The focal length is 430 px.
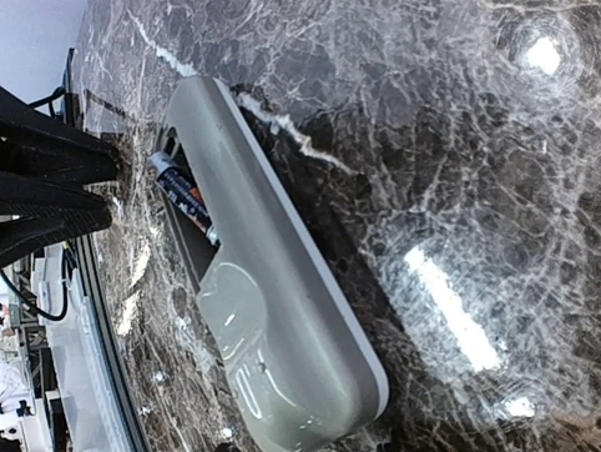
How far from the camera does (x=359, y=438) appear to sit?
0.341ft

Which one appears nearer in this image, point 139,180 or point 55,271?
point 139,180

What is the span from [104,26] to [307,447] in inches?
15.97

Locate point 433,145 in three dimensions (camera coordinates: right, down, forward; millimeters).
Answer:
(28, -17, 88)

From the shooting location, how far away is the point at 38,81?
574mm

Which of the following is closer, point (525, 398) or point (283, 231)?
point (525, 398)

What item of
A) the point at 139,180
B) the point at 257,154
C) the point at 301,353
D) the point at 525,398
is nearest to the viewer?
the point at 525,398

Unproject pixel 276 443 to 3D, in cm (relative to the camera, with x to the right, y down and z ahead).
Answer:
(-0.6, 5.4, 9.7)

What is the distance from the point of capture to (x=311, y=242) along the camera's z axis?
10.8 centimetres

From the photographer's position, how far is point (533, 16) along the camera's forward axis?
0.068 meters

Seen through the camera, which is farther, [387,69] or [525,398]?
[387,69]

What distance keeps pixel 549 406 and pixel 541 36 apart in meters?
0.070

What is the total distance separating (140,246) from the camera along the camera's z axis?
237 millimetres

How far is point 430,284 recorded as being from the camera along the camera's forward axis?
0.089 meters

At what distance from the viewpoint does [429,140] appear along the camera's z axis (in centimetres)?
8.8

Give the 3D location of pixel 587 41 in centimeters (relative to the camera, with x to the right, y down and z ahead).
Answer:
(5.1, -3.4, 6.0)

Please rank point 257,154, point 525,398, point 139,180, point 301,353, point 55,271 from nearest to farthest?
point 525,398 → point 301,353 → point 257,154 → point 139,180 → point 55,271

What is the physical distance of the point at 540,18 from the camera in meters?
0.067

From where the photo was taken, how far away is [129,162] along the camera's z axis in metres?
0.257

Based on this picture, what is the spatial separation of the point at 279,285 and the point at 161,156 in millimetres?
75

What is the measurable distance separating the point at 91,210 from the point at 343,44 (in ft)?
0.307

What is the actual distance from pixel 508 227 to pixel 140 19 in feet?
0.902

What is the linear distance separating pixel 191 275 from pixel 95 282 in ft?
0.859
